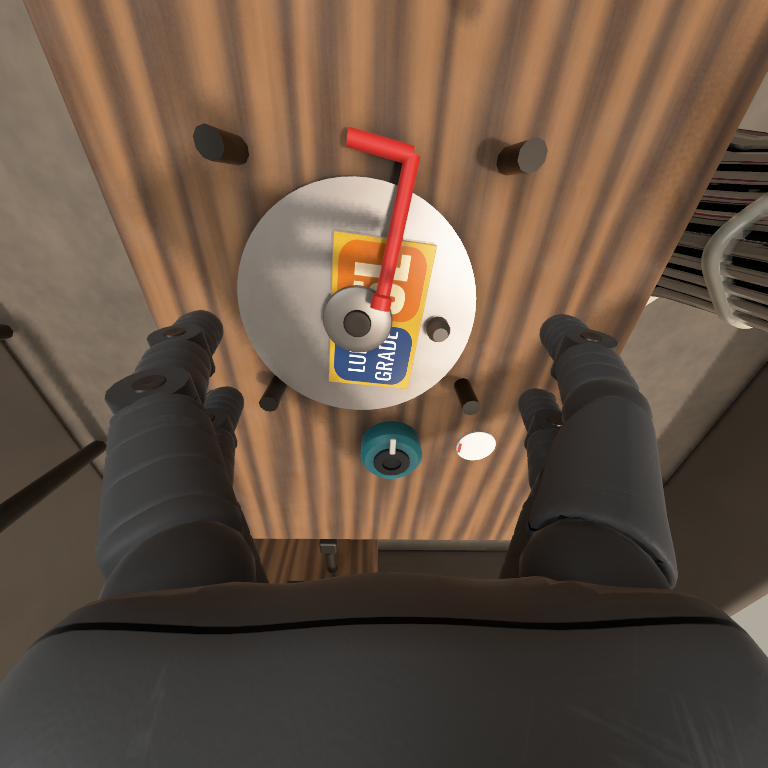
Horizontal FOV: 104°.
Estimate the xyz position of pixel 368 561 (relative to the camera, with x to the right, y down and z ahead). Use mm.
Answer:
(-45, 520, 877)

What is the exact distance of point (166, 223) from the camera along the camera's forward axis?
292 millimetres

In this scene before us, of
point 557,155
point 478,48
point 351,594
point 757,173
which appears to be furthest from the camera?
point 757,173

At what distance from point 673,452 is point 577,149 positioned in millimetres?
1987

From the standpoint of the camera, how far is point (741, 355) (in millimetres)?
1270

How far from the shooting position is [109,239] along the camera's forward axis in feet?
3.29

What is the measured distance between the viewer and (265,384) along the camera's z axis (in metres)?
0.40

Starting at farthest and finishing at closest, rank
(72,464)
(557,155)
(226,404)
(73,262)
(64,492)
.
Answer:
1. (64,492)
2. (72,464)
3. (73,262)
4. (557,155)
5. (226,404)

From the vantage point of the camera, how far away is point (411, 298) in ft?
1.04

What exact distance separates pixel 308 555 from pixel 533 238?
953 mm

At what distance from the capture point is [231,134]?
0.782ft

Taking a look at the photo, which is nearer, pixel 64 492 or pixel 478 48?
pixel 478 48

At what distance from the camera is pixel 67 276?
1.07m

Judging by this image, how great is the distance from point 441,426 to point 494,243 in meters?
0.25

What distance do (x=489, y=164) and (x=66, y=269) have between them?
145.7cm

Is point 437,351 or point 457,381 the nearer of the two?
point 437,351

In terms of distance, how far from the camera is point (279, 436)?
0.45m

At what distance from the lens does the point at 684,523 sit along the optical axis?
5.232 ft

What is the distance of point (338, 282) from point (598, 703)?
317mm

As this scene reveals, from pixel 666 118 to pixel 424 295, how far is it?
0.24 metres

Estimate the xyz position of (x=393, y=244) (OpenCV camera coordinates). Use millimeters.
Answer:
(9, -127, 272)

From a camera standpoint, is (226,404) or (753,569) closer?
(226,404)

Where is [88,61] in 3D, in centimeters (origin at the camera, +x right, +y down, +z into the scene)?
(-22.8, -24.9, 23.1)
